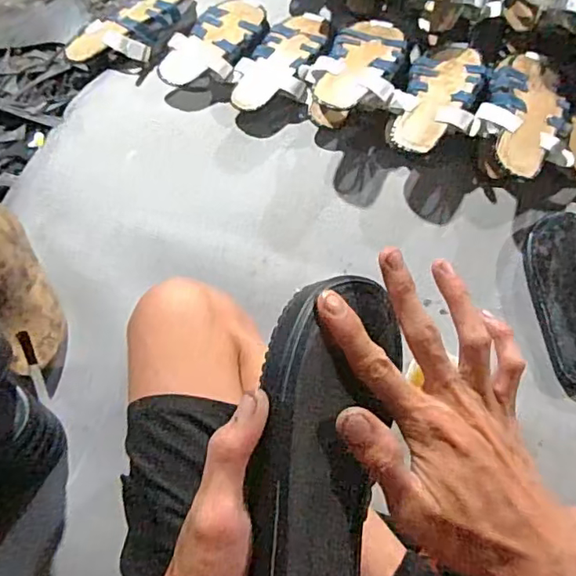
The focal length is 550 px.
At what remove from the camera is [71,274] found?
2.414 feet

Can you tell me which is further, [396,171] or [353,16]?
[353,16]

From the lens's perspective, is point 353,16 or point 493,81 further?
point 353,16

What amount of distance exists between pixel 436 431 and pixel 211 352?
27.6cm

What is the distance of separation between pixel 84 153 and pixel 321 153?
345mm

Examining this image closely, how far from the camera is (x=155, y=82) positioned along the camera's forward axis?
34.06 inches

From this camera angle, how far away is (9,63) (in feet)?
3.030

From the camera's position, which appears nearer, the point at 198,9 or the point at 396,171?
the point at 396,171

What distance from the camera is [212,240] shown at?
756 millimetres

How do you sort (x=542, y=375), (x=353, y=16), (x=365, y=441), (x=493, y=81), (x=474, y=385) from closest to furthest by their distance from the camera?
(x=365, y=441), (x=474, y=385), (x=542, y=375), (x=493, y=81), (x=353, y=16)

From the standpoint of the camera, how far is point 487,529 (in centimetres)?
29.7

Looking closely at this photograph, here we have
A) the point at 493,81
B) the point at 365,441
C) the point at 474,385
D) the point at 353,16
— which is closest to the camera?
the point at 365,441

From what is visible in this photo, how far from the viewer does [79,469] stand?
0.673m

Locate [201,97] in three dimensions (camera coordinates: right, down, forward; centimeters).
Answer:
(-13.4, -29.5, 85.0)

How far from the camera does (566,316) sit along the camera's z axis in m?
0.693

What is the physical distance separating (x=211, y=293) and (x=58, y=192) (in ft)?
1.172

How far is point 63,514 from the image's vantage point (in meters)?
0.644

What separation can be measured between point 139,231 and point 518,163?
515 millimetres

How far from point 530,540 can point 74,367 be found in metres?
0.580

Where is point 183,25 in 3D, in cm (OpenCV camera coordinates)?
(-16.9, -42.7, 89.2)

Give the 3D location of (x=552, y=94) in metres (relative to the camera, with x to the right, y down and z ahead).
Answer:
(0.375, -0.275, 0.763)

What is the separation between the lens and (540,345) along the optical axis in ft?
2.291

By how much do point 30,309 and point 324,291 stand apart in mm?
516
